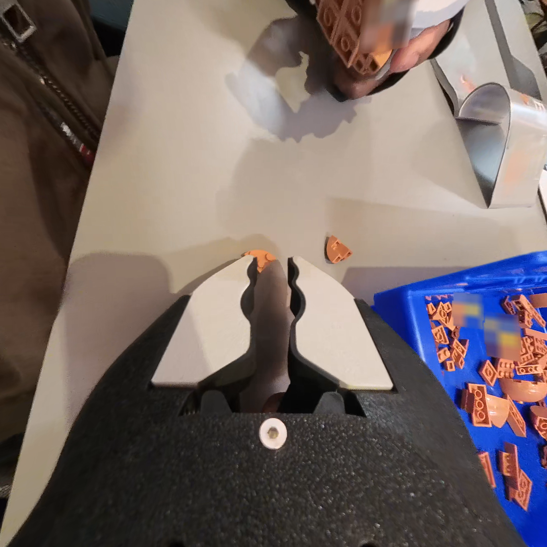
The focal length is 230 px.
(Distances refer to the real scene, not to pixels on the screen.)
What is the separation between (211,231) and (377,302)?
0.390ft

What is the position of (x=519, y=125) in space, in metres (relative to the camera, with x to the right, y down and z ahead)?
(0.291, -0.175, 0.271)

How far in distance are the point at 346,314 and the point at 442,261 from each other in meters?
0.207

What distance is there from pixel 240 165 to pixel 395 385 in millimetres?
164

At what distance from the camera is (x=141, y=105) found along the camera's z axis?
15.1 centimetres

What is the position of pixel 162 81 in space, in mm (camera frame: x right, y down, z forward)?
(-78, -135, 161)

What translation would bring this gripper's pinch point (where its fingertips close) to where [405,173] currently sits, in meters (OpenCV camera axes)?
(0.141, -0.097, 0.099)

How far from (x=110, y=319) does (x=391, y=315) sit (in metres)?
0.159

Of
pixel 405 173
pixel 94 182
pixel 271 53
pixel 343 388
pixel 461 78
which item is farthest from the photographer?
pixel 461 78

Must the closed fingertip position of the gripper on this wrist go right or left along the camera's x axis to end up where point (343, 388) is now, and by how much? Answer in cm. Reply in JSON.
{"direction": "right", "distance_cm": 2.0}

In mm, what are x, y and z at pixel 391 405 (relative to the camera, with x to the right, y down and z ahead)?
(30, 34, 59)

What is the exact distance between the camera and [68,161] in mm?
128

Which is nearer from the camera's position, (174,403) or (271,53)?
(174,403)

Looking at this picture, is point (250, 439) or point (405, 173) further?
point (405, 173)

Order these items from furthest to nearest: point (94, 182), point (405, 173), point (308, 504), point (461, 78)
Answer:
point (461, 78)
point (405, 173)
point (94, 182)
point (308, 504)

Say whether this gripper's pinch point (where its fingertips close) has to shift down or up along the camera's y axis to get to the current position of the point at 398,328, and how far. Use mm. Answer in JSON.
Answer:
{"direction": "down", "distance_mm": 41}

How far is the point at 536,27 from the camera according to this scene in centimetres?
231.6

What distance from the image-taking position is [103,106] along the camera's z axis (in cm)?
15.6

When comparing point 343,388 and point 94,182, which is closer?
point 343,388

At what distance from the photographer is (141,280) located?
0.422 ft

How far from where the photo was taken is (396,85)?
274mm

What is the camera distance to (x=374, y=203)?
215mm

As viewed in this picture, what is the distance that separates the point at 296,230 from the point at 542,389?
262mm

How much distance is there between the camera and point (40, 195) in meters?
0.112

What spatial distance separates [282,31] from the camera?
0.219m

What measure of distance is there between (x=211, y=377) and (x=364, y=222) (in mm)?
187

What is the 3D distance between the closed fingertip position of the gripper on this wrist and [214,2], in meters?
0.234
